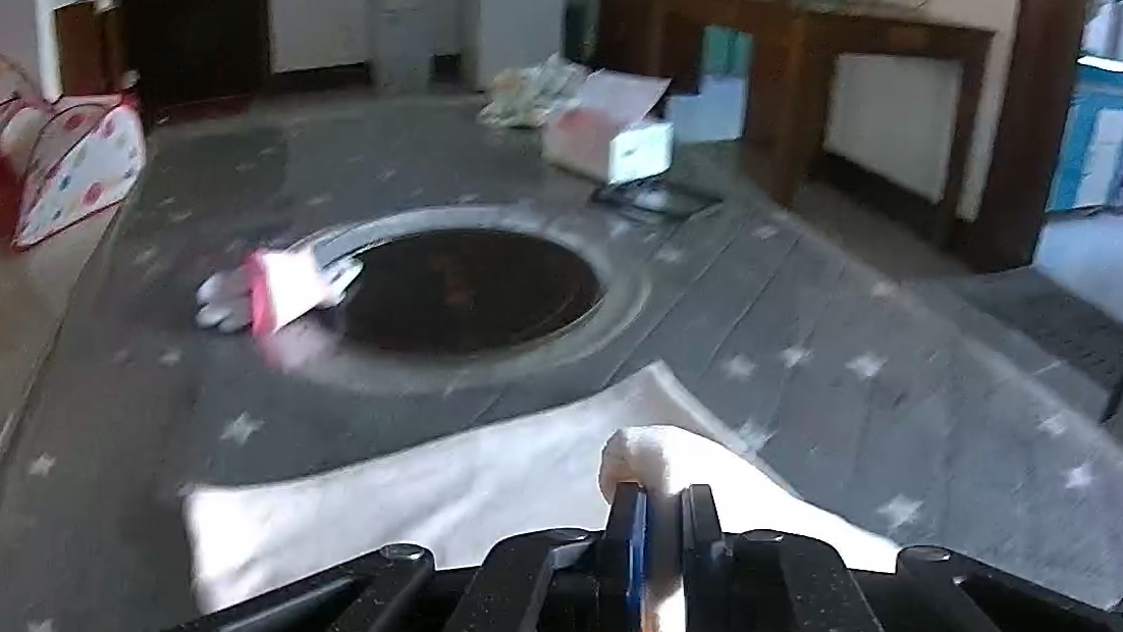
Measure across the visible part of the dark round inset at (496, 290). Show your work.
Real size ≈ 19.8 cm
Edge pixels: (348, 294), (603, 288)
Size in pixels = √((603 - 348)² + (294 - 288)²) = 255 px
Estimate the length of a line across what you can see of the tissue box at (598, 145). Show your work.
Real size ≈ 14.5 cm
Edge pixels: (543, 137), (671, 157)
Size in pixels = √((671 - 543)² + (157 - 137)²) = 130 px
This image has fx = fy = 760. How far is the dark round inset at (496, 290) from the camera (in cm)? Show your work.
Depth = focal length · real size / size in pixels = 760 · 19.8 / 255 = 59.0 cm
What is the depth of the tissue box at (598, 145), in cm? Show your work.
Depth = focal length · real size / size in pixels = 760 · 14.5 / 130 = 84.8 cm
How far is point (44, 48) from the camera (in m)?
2.429
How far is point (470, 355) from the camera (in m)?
0.486
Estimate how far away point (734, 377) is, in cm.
48.1
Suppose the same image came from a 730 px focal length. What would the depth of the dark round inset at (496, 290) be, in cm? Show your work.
Depth = focal length · real size / size in pixels = 730 · 19.8 / 255 = 56.7 cm
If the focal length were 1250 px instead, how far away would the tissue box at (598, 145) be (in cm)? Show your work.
Depth = focal length · real size / size in pixels = 1250 · 14.5 / 130 = 139.4 cm
